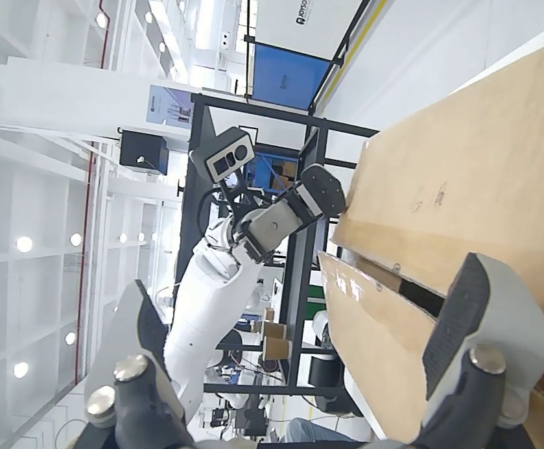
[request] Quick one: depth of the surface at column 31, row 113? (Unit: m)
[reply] 3.151
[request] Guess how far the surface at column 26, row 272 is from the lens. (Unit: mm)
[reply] 3903
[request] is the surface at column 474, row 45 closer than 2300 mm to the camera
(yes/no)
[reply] yes
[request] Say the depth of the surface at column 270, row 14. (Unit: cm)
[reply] 288.8
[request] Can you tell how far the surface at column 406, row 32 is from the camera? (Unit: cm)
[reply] 205.3
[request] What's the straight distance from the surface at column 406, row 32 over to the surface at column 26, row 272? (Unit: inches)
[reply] 180.1
